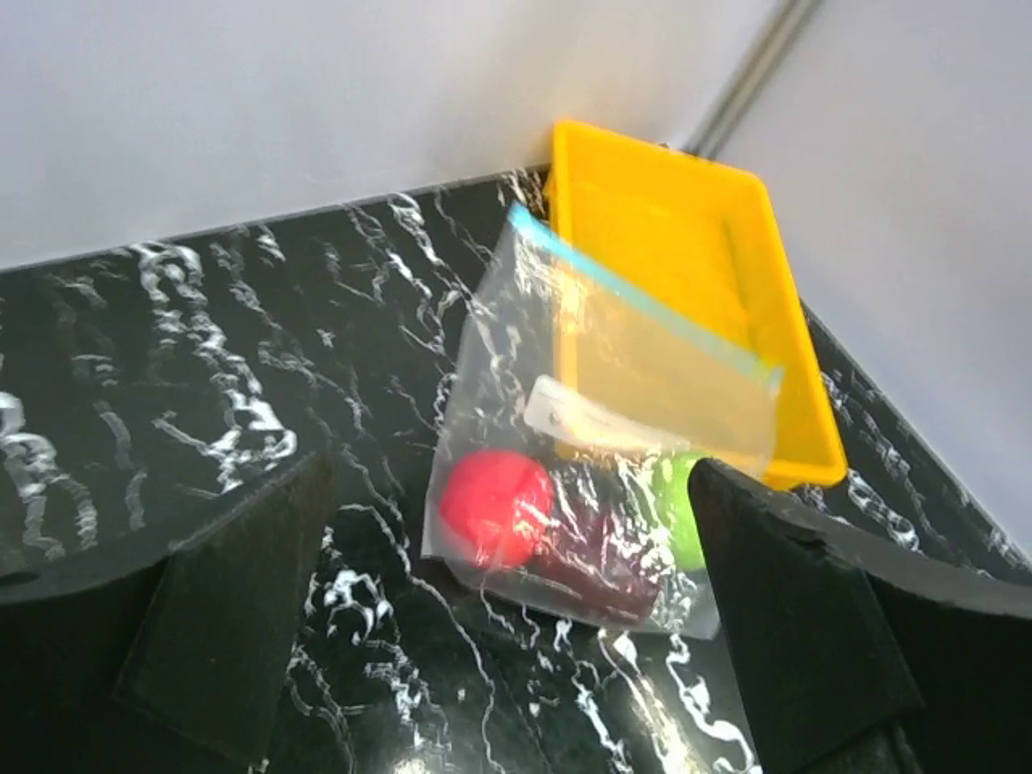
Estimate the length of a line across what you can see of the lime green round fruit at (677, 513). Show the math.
Physical span ≈ 7.8 cm
Edges: (674, 455), (680, 568)
Span in the image = √((680 - 674)² + (568 - 455)²) = 113 px
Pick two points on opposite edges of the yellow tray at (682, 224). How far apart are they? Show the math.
Physical span ≈ 36.9 cm
Edges: (590, 125), (833, 414)
Span in the image = √((833 - 590)² + (414 - 125)²) = 378 px
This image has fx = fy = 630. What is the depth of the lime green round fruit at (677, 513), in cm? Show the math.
Depth = focal length · physical span / span in the image = 630 · 7.8 / 113 = 43.5 cm
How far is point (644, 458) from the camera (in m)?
0.447
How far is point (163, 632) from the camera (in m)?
0.083
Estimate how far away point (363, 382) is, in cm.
49.0
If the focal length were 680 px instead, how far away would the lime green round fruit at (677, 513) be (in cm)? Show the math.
Depth = focal length · physical span / span in the image = 680 · 7.8 / 113 = 46.9 cm
